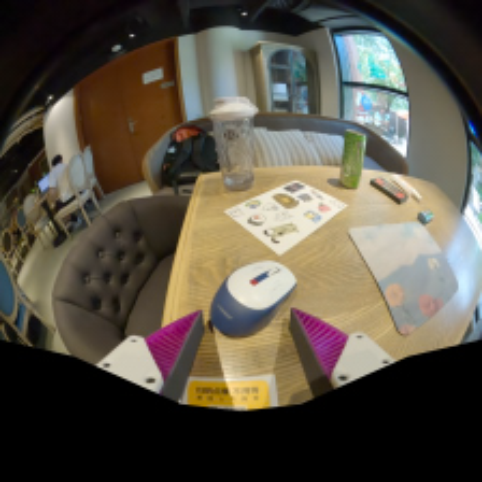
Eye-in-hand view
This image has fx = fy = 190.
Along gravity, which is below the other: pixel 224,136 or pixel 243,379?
It's pixel 243,379.

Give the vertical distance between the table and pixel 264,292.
It's 0.034 metres up.

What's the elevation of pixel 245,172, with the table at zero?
It's 0.047 metres up.

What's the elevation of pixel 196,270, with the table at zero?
It's 0.000 metres up.

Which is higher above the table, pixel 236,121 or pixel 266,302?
It's pixel 236,121.

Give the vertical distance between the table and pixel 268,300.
Its height is 0.032 metres.

